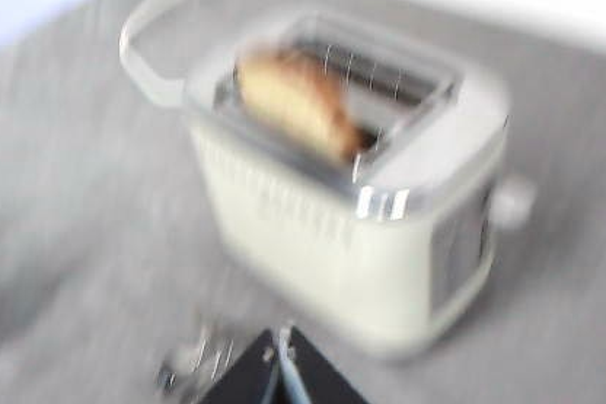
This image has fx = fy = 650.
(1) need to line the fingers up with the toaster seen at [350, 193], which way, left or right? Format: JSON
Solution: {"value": "right"}
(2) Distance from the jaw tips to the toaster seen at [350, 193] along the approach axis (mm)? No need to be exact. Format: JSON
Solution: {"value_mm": 306}
